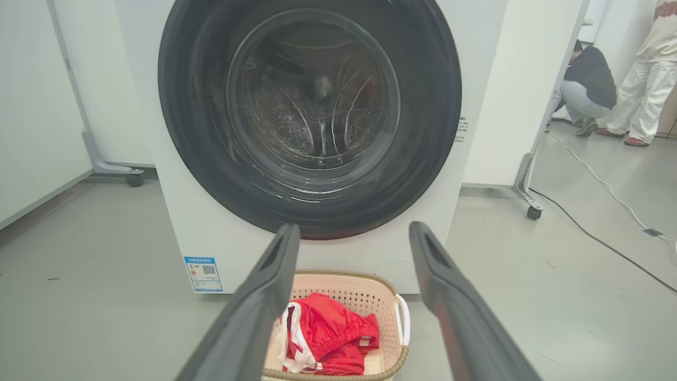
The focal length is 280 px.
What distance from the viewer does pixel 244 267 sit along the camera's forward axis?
2.044ft

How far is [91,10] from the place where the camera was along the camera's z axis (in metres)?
0.811

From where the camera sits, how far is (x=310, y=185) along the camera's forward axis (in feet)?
1.782

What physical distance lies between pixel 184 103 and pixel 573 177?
5.981 ft

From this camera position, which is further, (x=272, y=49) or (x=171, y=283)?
(x=171, y=283)

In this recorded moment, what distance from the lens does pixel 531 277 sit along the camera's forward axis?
0.771 meters

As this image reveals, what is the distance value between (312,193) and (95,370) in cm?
49.1

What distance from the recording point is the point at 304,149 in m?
0.542

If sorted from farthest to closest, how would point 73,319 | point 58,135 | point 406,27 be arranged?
point 58,135 → point 73,319 → point 406,27

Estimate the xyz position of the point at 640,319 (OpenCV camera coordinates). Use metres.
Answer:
(0.751, 0.324, 0.651)

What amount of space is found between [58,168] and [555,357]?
4.798 ft

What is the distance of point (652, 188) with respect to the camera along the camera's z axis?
138.6 centimetres

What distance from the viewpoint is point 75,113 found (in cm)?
94.2

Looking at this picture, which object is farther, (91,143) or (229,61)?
(91,143)

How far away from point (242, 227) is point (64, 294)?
0.451 m

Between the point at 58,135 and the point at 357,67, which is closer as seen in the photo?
the point at 357,67

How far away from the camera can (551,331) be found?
2.031ft

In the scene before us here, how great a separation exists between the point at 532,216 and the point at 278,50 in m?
1.093

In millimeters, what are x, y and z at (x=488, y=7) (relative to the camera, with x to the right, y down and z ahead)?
(221, -270, 390)

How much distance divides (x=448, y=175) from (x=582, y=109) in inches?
96.37

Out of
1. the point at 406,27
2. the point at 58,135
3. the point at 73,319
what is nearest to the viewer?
the point at 406,27

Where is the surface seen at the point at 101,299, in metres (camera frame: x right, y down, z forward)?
(-0.520, 0.240, 0.628)

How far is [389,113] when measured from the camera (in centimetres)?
48.1
